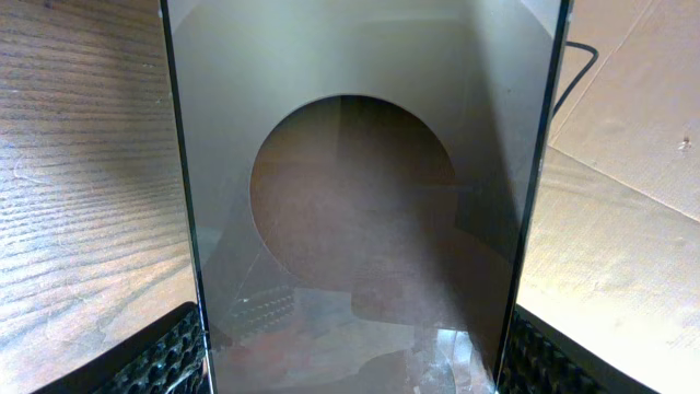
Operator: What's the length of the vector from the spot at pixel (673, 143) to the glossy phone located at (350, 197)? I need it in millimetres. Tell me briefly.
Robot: Looks like 862mm.
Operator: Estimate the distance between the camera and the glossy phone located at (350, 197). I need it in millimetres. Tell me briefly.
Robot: It's 85mm away.
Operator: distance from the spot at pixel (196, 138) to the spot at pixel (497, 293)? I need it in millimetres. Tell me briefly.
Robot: Around 83mm.
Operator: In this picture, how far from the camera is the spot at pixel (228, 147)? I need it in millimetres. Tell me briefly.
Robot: 81mm or so.
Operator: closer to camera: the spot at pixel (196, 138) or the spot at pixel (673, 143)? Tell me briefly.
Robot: It looks like the spot at pixel (196, 138) is nearer.
